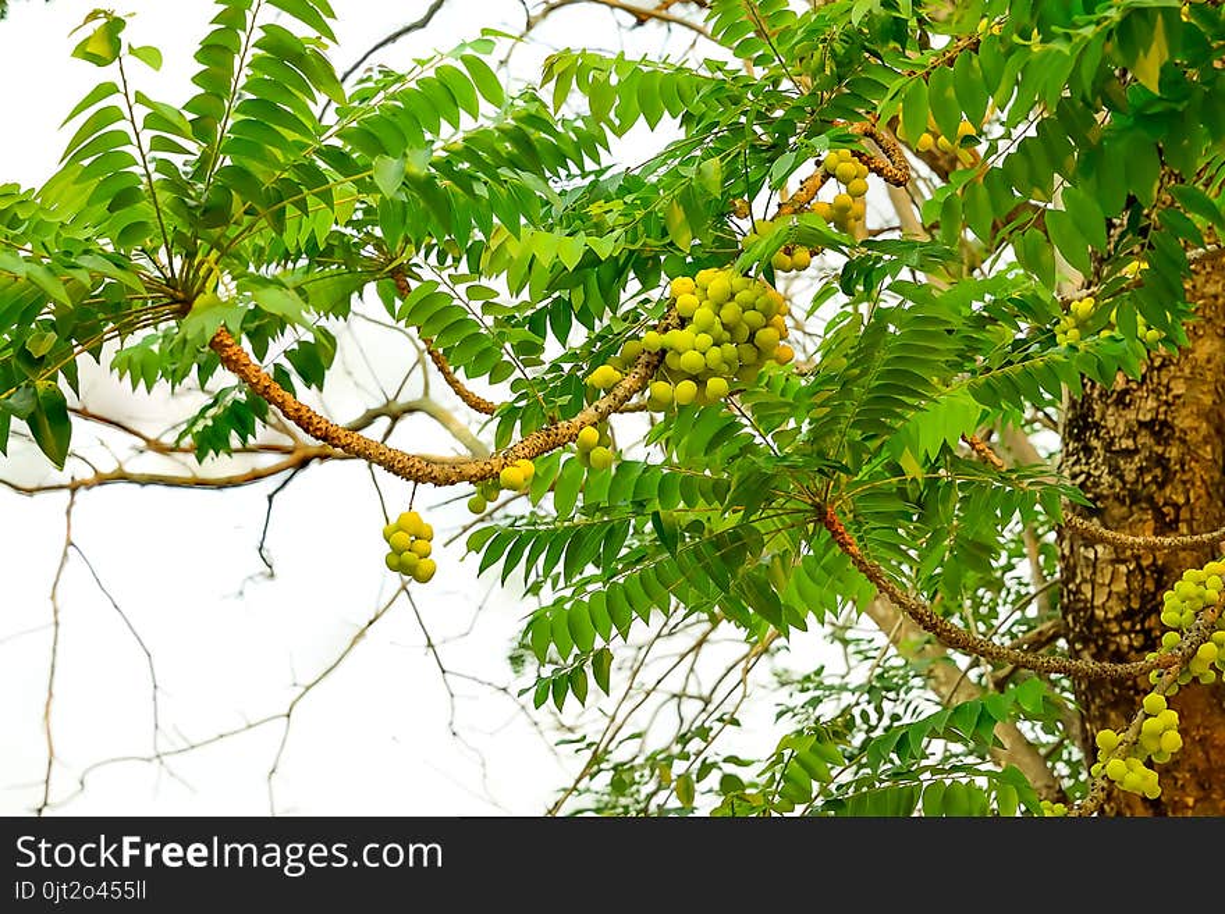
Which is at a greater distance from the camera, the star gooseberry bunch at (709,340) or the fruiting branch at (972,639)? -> The fruiting branch
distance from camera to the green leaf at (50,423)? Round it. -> About 46 inches
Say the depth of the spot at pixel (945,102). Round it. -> About 46 inches
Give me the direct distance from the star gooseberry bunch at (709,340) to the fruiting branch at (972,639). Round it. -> About 18 inches
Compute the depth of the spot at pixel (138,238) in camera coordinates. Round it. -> About 44 inches
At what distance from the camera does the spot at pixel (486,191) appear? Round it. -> About 48 inches
